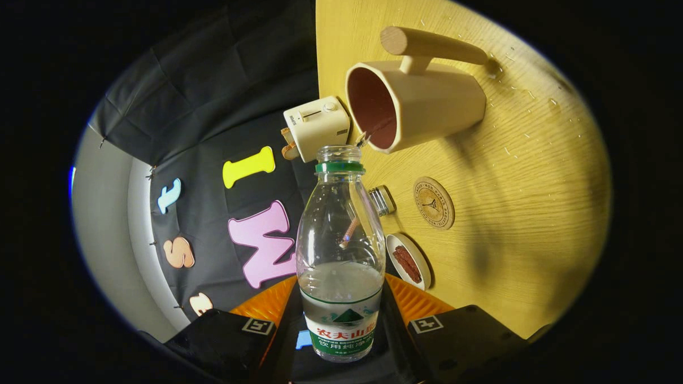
What's the depth of the round wooden coaster at (434, 203) in this frame? Report lengths in inches.
11

What's the depth of the cream cup at (423, 104) in this frame? Report lengths in inches.
4

What's the depth of the spot at (247, 219) in this frame? Report lengths in inches.
28

